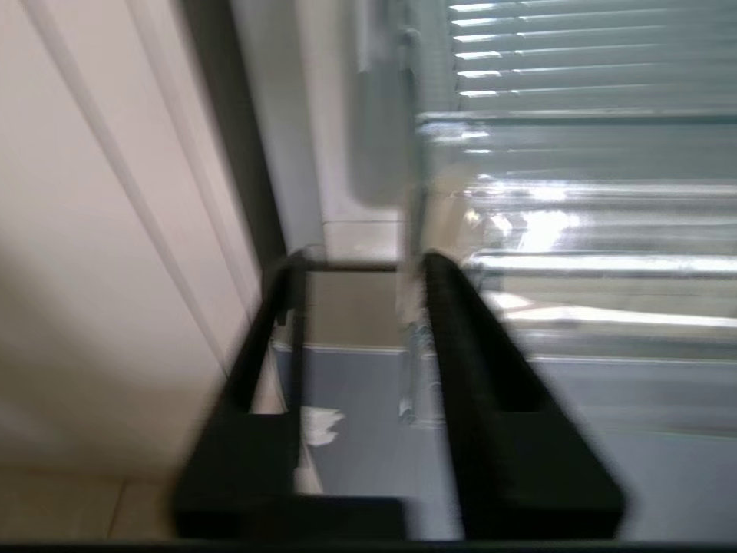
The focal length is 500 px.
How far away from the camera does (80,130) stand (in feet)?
0.931

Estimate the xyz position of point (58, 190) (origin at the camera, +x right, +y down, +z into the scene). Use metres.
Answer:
(-0.213, -0.059, 0.325)

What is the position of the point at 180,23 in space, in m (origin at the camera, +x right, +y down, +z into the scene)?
(-0.092, -0.123, 0.235)

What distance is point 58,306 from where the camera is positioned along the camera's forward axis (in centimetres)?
44.5

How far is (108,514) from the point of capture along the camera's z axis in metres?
0.964

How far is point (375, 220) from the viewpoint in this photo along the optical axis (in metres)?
0.321

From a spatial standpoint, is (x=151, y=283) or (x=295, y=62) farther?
(x=151, y=283)

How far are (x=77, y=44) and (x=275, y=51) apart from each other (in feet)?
0.347

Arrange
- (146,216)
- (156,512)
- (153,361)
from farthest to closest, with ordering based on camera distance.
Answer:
(156,512) → (153,361) → (146,216)

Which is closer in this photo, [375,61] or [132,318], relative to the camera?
[375,61]

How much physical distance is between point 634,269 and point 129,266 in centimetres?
36.0

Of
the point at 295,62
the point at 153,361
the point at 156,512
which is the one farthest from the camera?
the point at 156,512

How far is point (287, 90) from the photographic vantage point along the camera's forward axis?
24.1 cm

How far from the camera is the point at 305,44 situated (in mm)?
222

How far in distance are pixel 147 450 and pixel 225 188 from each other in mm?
617

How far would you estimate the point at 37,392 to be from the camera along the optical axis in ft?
2.013

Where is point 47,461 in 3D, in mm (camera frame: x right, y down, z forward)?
(-594, 342, 874)

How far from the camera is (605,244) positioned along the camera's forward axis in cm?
29.6

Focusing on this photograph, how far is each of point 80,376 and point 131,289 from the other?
0.750ft

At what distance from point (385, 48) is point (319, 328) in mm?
173

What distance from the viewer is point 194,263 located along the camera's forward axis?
38.5 centimetres

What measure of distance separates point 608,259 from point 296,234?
18.8 centimetres

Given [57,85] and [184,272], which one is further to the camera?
[184,272]
